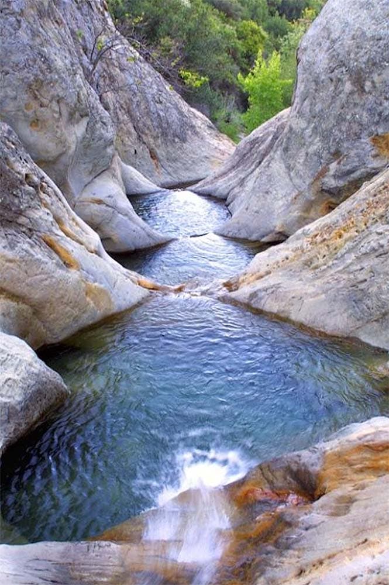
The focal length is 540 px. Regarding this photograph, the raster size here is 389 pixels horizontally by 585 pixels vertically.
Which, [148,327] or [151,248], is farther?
[151,248]

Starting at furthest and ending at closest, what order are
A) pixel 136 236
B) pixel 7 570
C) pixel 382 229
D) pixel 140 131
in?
pixel 140 131 → pixel 136 236 → pixel 382 229 → pixel 7 570

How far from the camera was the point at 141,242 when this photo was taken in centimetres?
1341

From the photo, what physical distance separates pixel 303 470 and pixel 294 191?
9712mm

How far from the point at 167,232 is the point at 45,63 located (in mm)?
6177

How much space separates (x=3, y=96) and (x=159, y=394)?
611 centimetres

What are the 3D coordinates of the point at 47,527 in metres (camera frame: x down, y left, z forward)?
(2.03, 1.27, 4.64)

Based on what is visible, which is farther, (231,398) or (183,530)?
(231,398)

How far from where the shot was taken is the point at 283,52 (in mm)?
36344

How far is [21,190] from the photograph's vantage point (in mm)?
7418

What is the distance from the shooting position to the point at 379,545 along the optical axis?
304 cm

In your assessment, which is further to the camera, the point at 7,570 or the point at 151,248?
the point at 151,248

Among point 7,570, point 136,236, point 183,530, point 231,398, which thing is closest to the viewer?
point 7,570

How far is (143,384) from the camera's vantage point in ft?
22.0

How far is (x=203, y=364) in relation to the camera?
7172 millimetres

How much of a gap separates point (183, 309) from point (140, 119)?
15.6 metres

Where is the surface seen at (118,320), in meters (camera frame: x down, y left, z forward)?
(0.45, 1.22, 8.63)

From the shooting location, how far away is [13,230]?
7074 mm

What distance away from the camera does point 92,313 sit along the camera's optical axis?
8336 millimetres

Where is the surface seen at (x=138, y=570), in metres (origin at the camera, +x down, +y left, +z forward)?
(1.99, 0.40, 3.86)

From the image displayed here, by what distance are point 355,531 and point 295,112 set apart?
11.7 metres

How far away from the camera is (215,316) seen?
8758 millimetres

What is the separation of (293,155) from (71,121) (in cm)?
555
